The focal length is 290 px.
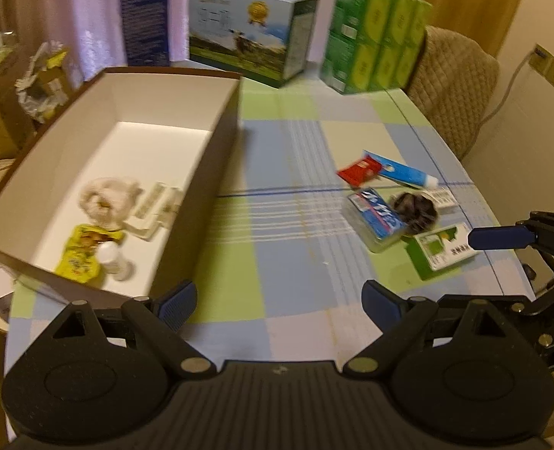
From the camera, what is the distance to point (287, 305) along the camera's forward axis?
310 millimetres

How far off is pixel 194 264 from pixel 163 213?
3.10 inches

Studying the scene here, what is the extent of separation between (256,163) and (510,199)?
93.7cm

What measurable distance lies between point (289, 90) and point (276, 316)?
18.72 inches

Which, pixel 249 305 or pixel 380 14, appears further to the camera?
pixel 380 14

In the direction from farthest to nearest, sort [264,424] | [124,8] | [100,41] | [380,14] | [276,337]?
[100,41] → [380,14] → [124,8] → [276,337] → [264,424]

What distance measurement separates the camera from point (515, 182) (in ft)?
2.419

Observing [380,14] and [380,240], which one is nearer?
[380,240]

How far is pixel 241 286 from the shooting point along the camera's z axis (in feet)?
1.039

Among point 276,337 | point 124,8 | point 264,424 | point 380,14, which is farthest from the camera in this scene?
point 380,14

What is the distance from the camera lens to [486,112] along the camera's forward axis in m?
0.808

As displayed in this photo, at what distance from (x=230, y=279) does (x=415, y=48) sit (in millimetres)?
698

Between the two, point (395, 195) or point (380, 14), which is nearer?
point (395, 195)

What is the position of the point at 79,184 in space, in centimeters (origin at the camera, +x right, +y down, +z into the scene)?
(-30.6, -6.0, 36.2)

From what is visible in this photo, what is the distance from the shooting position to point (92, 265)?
282 mm

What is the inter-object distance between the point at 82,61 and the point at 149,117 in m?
1.311

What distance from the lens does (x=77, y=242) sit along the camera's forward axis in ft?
0.972

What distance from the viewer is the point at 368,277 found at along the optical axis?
1.115ft

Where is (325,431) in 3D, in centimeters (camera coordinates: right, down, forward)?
(0.9, 3.8, 4.2)

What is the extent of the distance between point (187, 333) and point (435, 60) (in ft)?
2.942

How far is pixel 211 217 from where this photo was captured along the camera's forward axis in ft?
1.199

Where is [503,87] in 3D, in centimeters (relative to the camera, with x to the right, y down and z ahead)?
(81.5, -48.6, 69.3)

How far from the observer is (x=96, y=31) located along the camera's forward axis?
3.341 feet
